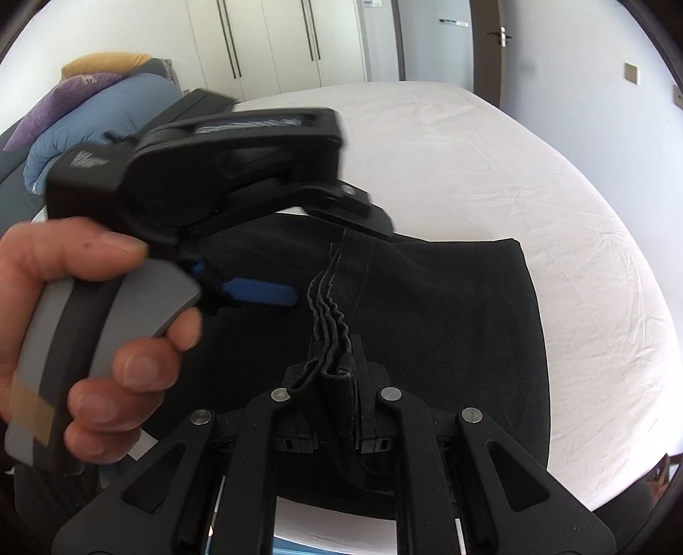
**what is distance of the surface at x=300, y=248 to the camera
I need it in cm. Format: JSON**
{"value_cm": 24.3}

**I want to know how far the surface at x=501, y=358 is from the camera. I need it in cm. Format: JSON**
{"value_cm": 16.3}

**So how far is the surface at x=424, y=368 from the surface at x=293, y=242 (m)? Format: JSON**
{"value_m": 0.162}

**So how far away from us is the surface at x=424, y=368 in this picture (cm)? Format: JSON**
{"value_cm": 16.4}

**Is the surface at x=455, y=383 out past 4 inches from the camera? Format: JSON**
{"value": true}

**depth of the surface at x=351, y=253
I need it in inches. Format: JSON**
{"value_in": 8.4}

